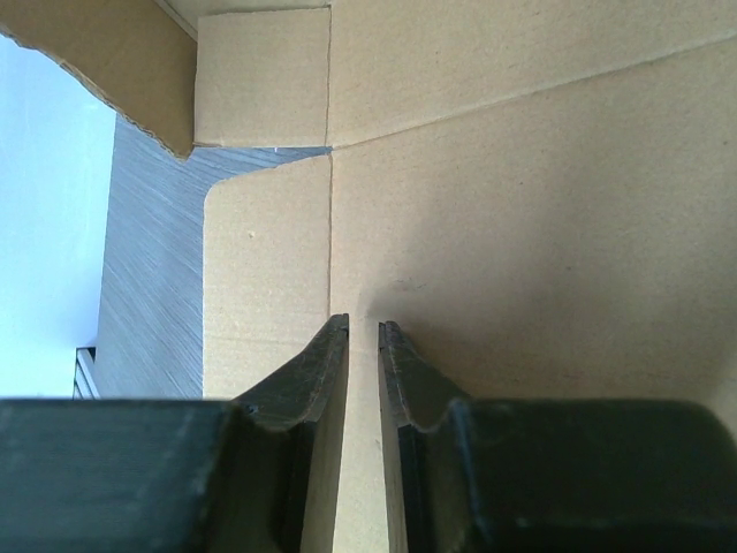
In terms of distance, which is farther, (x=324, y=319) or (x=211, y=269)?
(x=211, y=269)

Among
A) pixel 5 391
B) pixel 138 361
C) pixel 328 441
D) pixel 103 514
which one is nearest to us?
pixel 103 514

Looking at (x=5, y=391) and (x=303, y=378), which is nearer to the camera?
(x=303, y=378)

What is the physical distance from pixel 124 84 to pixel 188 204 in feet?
0.41

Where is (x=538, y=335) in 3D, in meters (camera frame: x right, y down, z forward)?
(0.043, 0.015, 0.115)

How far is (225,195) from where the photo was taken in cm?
19.3

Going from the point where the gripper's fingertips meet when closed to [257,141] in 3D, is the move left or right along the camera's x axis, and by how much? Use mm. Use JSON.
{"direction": "left", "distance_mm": 44}

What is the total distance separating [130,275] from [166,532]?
39.6cm

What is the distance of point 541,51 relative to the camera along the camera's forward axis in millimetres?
114

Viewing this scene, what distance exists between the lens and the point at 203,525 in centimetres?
3.2

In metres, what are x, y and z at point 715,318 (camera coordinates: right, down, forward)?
(0.069, 0.008, 0.089)

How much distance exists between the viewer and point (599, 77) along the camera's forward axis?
104 mm

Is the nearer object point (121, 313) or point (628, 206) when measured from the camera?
point (628, 206)

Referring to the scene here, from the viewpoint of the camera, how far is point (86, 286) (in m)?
0.51

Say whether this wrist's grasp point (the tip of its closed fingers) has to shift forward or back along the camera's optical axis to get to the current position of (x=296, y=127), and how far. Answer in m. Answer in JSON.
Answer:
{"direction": "forward", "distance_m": 0.029}

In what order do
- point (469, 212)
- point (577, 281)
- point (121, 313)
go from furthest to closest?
point (121, 313) > point (469, 212) > point (577, 281)

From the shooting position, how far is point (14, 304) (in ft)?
1.56

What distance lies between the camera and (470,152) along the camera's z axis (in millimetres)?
130

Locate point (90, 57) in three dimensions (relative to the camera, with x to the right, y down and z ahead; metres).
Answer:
(-0.096, -0.075, 0.153)

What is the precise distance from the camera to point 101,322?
450 millimetres

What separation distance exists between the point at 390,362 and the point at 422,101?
85 millimetres

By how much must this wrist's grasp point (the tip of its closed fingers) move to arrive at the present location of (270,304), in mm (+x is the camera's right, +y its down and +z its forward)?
(-38, -6, 33)

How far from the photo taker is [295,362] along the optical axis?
0.342ft

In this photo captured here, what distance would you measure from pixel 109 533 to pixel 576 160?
0.370 feet

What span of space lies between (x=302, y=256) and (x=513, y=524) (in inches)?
5.97

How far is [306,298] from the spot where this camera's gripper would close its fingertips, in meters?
0.03
